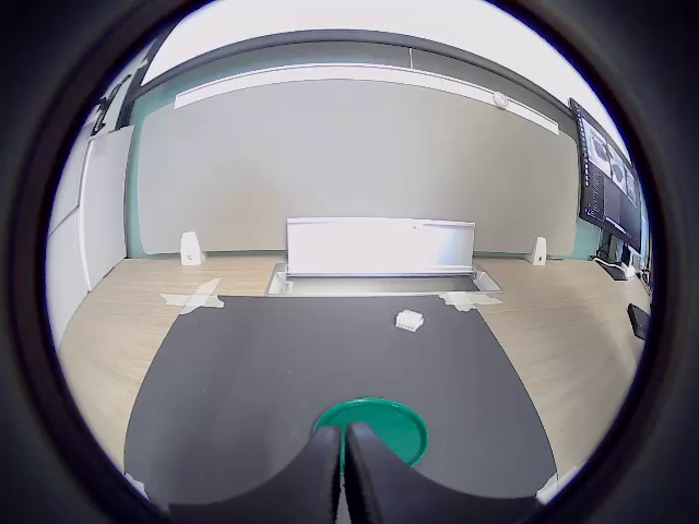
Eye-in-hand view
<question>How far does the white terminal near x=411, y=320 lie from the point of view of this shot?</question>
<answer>approx. 341 mm</answer>
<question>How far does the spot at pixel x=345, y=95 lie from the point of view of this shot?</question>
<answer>approx. 398 mm</answer>
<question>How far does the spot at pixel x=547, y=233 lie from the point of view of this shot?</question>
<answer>approx. 510 mm</answer>
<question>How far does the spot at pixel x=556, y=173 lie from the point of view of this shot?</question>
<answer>approx. 450 mm</answer>
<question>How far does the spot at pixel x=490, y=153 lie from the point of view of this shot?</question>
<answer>approx. 440 mm</answer>
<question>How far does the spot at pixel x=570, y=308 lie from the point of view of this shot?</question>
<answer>approx. 365 mm</answer>
